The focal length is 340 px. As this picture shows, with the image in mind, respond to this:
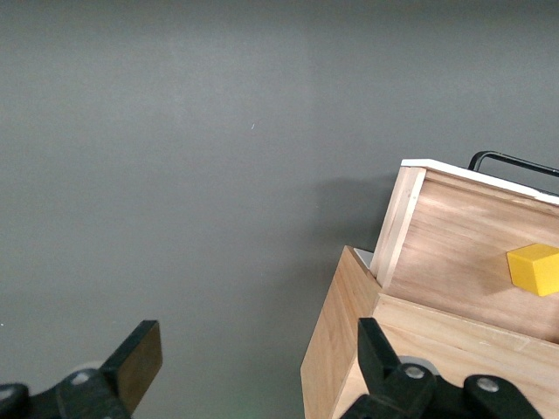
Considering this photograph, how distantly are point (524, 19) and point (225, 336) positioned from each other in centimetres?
72.2

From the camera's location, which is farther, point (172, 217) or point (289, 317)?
point (289, 317)

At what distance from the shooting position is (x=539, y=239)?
456 millimetres

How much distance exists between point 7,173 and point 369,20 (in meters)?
0.64

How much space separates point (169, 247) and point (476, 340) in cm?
47.9

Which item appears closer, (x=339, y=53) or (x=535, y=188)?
(x=339, y=53)

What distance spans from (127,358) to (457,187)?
17.02 inches

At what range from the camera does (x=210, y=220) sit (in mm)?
583

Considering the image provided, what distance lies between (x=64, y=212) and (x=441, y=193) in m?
0.60

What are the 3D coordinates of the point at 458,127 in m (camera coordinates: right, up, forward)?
(0.291, 0.142, 0.553)

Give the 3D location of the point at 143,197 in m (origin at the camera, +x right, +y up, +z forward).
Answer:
(-0.235, 0.026, 0.574)

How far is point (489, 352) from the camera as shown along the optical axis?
0.40 meters

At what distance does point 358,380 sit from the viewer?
1.328 ft

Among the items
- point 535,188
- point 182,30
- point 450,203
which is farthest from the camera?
point 535,188

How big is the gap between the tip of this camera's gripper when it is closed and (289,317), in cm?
47.5

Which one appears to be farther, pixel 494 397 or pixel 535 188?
pixel 535 188

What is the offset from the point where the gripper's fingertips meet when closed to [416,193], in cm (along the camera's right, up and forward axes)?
(16.8, 8.6, 23.3)

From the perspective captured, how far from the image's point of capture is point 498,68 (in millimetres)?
534

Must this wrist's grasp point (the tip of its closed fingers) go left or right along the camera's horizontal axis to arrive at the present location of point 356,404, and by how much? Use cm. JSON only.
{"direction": "right", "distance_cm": 2.9}

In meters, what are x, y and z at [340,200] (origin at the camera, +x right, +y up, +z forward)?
(0.099, 0.022, 0.577)

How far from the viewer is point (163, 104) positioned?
0.54m

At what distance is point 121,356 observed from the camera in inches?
4.68

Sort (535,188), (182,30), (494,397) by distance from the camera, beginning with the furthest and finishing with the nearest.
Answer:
(535,188)
(182,30)
(494,397)

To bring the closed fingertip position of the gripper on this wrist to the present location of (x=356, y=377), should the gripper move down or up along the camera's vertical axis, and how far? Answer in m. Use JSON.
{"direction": "down", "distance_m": 0.135}

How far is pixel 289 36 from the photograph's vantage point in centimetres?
52.3

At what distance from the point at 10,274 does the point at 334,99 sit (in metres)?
0.64

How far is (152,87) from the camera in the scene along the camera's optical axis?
1.763 feet
